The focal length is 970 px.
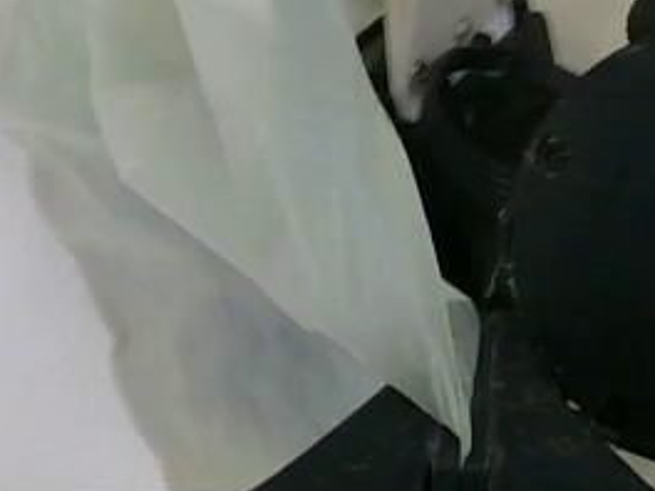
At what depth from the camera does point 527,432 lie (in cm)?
9.2

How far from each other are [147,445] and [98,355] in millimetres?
42

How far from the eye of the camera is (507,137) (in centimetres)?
21.7

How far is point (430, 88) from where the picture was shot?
213 mm

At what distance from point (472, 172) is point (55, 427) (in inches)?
10.84

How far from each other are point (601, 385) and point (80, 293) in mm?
331

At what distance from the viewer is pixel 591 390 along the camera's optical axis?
130 millimetres

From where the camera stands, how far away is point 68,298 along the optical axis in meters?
0.43

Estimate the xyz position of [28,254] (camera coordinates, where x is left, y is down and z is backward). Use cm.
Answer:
(12.2, 0.3, -43.5)

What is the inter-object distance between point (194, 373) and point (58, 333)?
61 millimetres

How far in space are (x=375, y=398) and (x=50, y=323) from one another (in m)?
0.35

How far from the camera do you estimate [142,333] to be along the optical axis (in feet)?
1.39

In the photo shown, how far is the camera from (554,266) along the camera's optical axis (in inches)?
5.20

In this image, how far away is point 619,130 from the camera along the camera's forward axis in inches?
4.97

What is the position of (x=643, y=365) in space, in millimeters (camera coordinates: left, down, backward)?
(-42, 16, -125)

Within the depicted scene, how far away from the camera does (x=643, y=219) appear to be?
0.408 ft

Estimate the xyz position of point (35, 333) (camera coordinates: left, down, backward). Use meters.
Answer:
(0.118, 0.036, -0.433)
